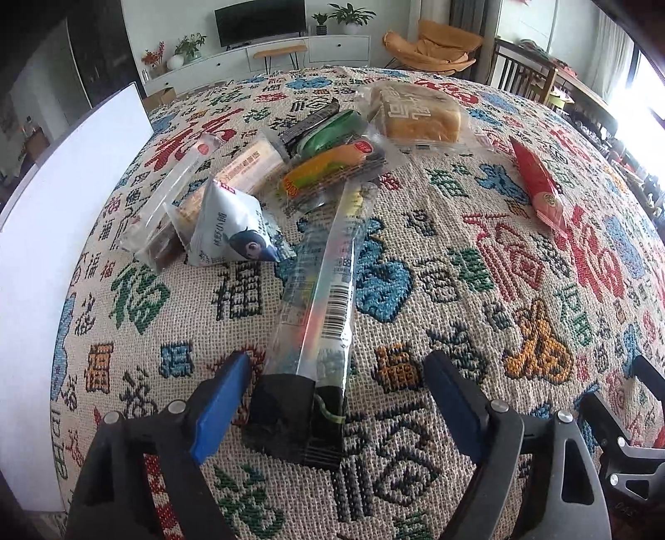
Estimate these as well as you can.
Say which is more distant from the camera: the point at (513,394) or the point at (471,175).
=> The point at (471,175).
please estimate depth for the point at (228,445)
=> ~9.9 cm.
Does the gap between the lens and the point at (407,411) exceed 20 cm? True or false?
=> False.
